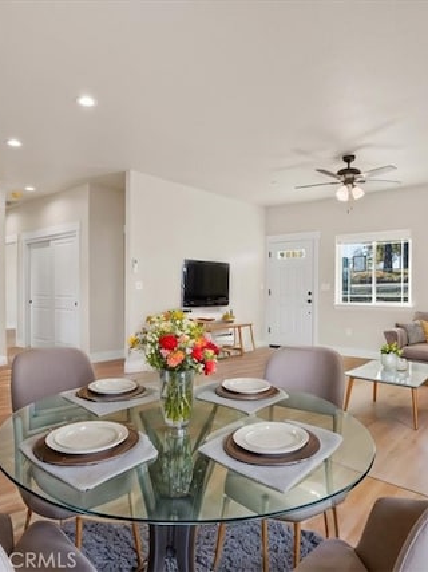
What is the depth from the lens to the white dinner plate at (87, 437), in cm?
120.7
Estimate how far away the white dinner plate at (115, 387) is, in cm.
174.2
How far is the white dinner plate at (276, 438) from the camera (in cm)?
120.4
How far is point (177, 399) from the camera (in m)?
1.33
